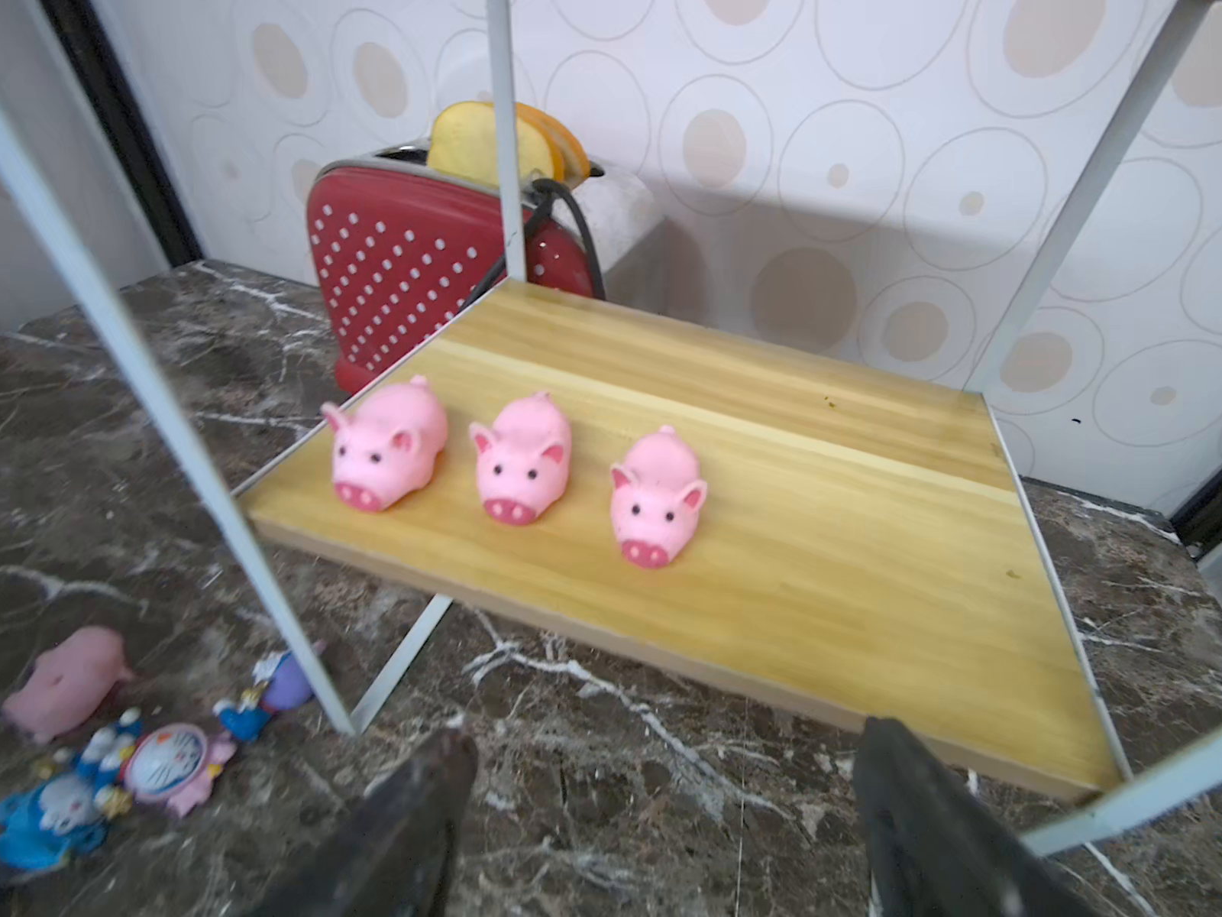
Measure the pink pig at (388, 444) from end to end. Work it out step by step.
Real span ~ 3.7 cm
Endpoints: (373, 393), (403, 495)
Apparent span = sqrt((403 - 373)**2 + (495 - 393)**2) = 106 px
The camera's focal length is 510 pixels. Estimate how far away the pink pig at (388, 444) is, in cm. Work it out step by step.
Distance from the camera = focal length * real span / apparent span = 510 * 3.7 / 106 = 17.8 cm
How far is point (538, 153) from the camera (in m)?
0.352
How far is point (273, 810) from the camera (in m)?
0.247
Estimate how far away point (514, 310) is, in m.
0.294
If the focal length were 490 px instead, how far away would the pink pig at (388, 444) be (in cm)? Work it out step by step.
Distance from the camera = focal length * real span / apparent span = 490 * 3.7 / 106 = 17.1 cm
